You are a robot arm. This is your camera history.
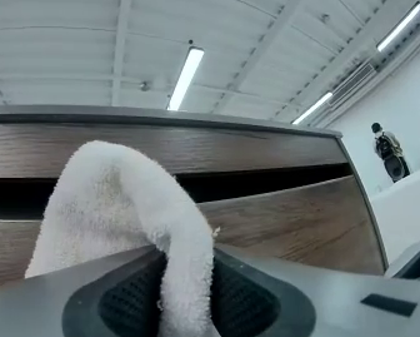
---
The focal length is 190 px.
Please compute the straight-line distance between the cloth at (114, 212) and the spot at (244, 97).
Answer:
3.98 m.
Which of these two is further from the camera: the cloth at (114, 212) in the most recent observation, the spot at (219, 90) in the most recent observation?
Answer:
The spot at (219, 90) in the most recent observation.
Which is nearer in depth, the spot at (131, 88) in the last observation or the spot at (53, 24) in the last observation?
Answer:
The spot at (53, 24) in the last observation.
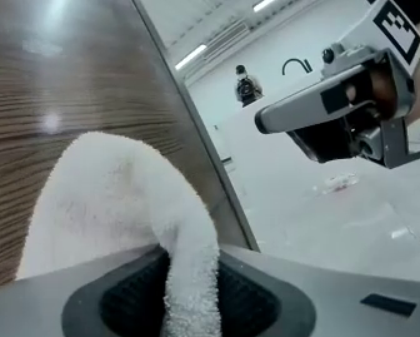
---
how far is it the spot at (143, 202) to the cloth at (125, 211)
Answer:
0.01 m.
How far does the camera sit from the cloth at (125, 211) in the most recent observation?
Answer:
0.09 m.
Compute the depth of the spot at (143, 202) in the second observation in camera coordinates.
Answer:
0.09 m.
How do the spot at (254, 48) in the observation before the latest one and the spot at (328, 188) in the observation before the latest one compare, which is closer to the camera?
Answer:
The spot at (328, 188) in the observation before the latest one.
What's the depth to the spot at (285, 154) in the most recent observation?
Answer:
1.04 m.
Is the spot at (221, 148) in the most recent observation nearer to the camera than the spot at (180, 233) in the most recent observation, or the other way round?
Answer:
The spot at (180, 233) in the most recent observation.
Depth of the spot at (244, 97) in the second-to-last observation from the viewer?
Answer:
3.70 m.
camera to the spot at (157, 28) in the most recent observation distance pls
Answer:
3.03 m.
